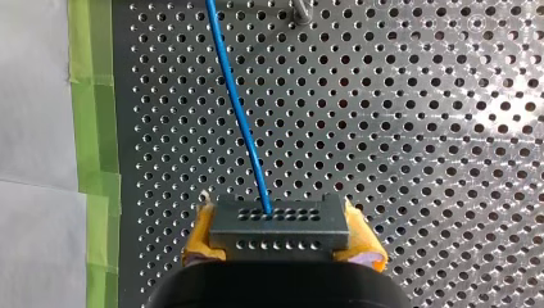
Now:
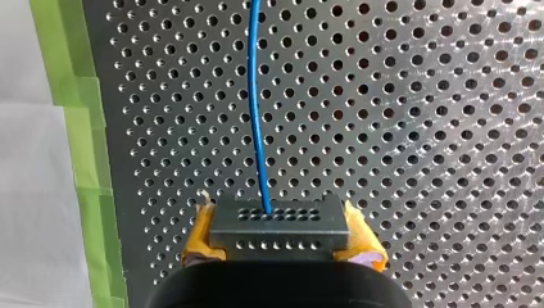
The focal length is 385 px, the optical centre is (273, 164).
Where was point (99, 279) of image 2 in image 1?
out of view
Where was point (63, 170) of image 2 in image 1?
[77, 246]
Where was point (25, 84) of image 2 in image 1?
[57, 172]
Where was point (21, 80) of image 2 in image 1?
[54, 168]
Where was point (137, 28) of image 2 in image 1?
[159, 140]
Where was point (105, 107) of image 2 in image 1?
[123, 198]
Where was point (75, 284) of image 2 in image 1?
out of view
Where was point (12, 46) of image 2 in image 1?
[51, 141]
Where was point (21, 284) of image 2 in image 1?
out of view
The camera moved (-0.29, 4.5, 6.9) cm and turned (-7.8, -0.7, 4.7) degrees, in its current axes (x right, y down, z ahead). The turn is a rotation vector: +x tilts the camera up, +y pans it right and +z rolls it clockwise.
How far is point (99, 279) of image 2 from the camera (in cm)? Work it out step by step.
Match in image 1: out of view, so can't triangulate
Depth ≈ 42.0 cm
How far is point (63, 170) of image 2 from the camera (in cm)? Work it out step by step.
Match in image 1: (77, 246)
Lens distortion: small
Corrected for the turn = (77, 246) rotated by (7.8, 0.7, -4.7) degrees = (92, 207)
Disparity in y = 207 - 170 = 37 px
Pixels from centre = 207 - 164 = 43 px
Depth = (focal length · move down - pixels from centre · move ahead) / disparity = (385 · 4.5 - 43 · 6.9) / 37 = (1732.5 - 296.7) / 37 = 1435.8 / 37 = 38.8 cm
